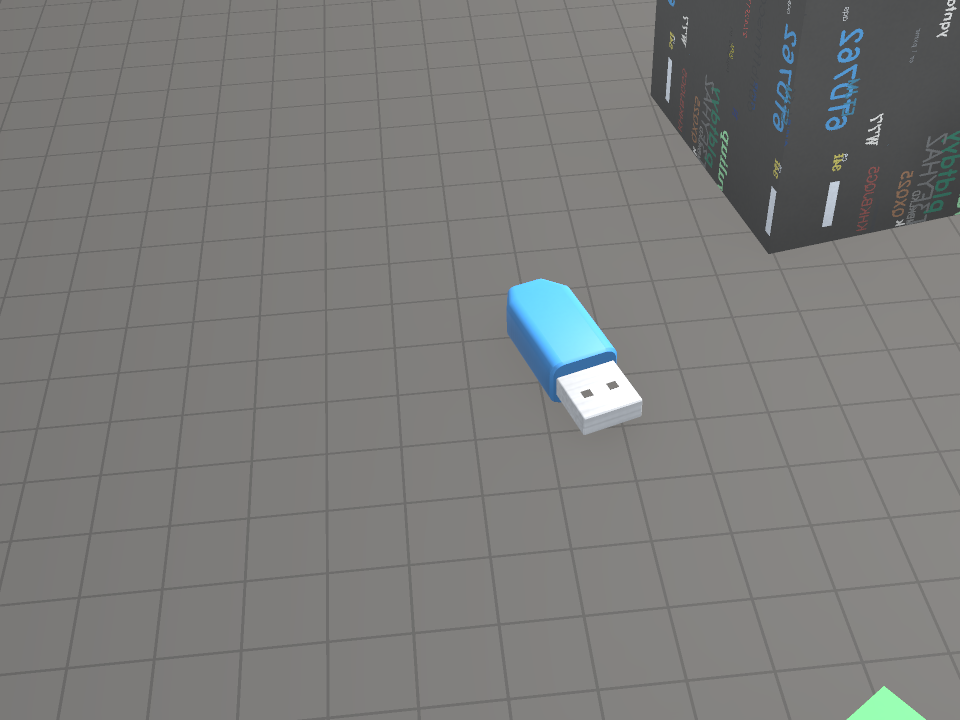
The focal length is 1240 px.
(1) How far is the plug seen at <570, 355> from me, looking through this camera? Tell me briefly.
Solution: Roughly 233 mm from the viewpoint.
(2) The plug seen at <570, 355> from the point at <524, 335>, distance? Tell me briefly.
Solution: 12 mm
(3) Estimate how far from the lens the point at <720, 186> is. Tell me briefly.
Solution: Roughly 286 mm from the viewpoint.
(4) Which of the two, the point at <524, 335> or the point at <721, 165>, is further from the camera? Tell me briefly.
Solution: That's the point at <721, 165>.
